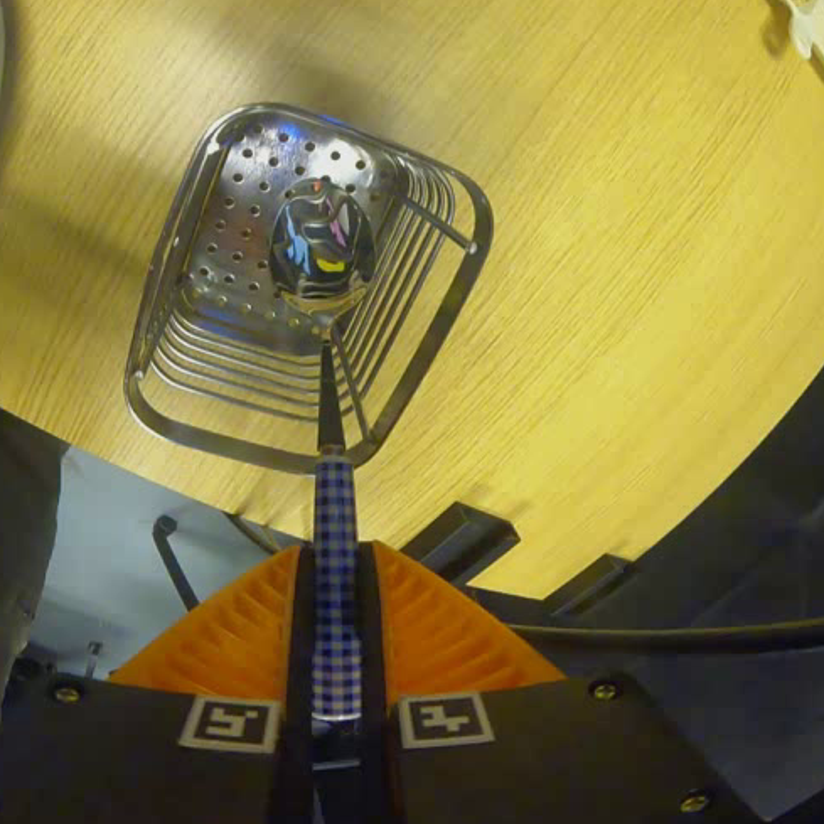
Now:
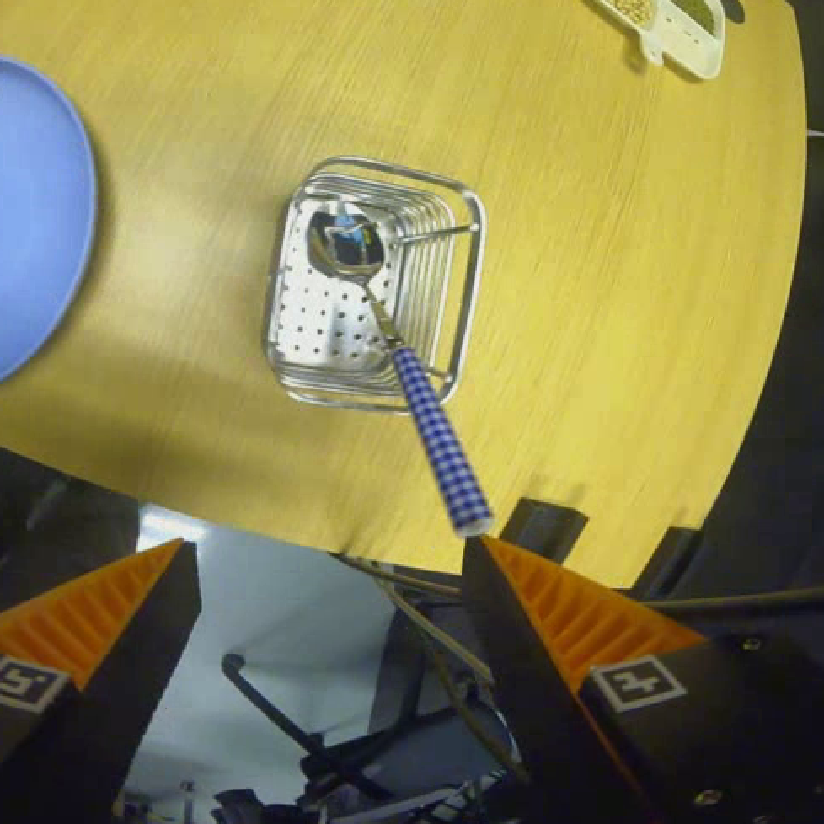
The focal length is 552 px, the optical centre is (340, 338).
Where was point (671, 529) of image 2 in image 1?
[604, 557]
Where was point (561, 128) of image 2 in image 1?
[656, 91]
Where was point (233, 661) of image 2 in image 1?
[165, 524]
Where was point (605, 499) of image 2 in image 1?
[547, 519]
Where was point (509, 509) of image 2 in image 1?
[436, 512]
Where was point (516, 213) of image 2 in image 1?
[561, 183]
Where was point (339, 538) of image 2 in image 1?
[237, 498]
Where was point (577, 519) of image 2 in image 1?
[508, 534]
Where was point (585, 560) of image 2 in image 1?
[499, 573]
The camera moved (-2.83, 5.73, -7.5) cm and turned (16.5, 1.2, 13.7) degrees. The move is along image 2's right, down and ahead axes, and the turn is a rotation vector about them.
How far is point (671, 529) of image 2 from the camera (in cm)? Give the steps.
Same point in image 1: (604, 557)
Lens distortion: too large to triangulate
Depth ≈ 38.8 cm
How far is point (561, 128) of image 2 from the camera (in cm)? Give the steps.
Same point in image 1: (656, 91)
Lens distortion: too large to triangulate
Depth ≈ 32.7 cm
